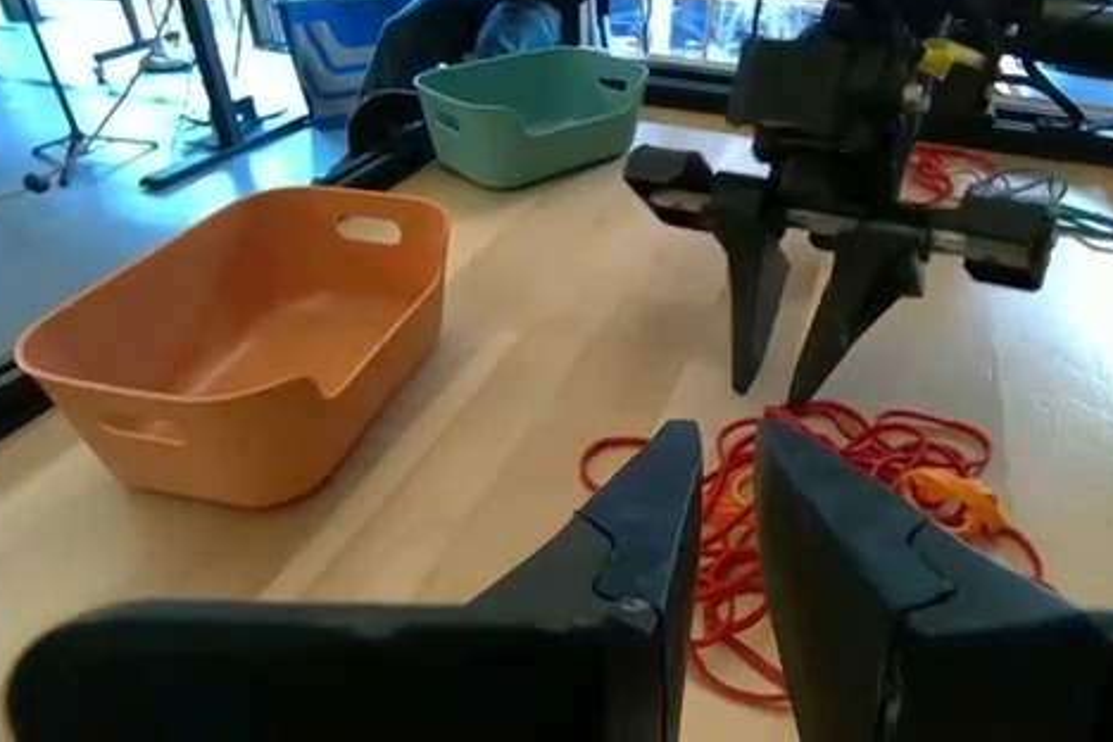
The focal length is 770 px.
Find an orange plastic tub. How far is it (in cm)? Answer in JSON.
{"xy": [224, 362], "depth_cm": 33.6}
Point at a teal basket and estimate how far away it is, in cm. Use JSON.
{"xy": [562, 86], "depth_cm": 61.6}
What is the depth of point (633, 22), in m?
2.396
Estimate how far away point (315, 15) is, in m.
2.746
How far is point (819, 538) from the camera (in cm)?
7.6
